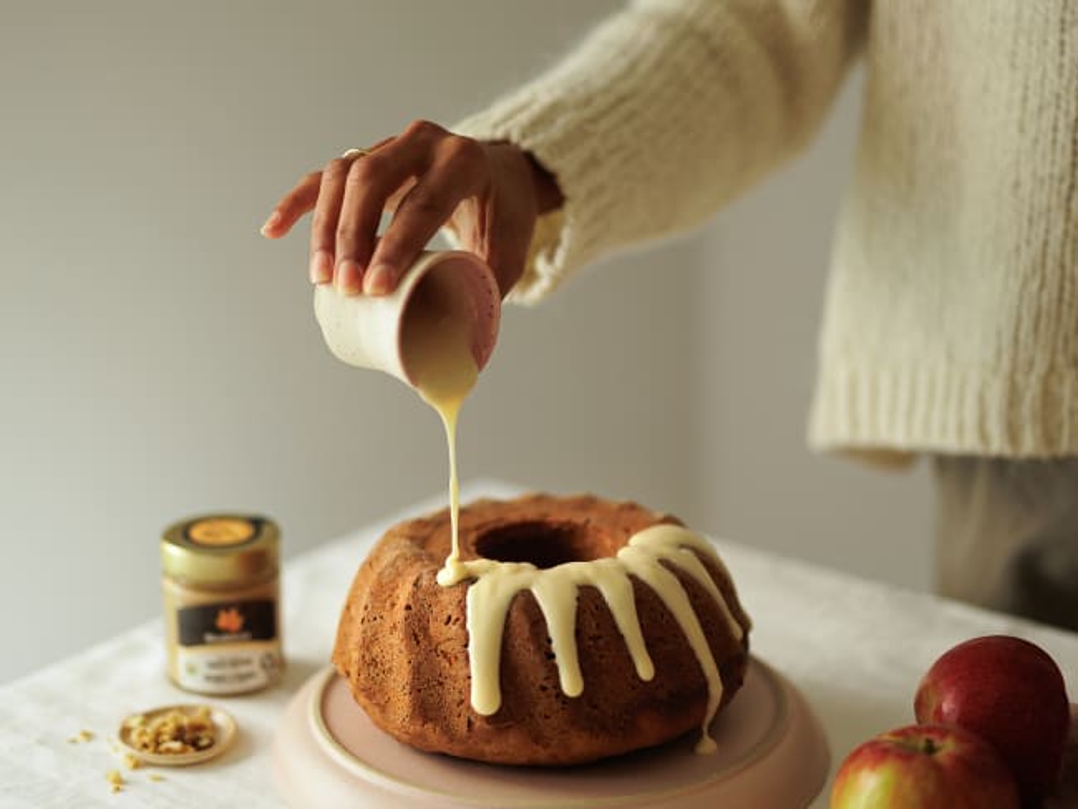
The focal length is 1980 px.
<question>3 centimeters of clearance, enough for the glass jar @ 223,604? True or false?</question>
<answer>false</answer>
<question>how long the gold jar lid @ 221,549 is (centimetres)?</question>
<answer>7 centimeters</answer>
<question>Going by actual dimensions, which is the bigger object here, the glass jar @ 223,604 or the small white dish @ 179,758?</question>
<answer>the glass jar</answer>
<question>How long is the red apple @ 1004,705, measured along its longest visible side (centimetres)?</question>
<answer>8 centimeters</answer>
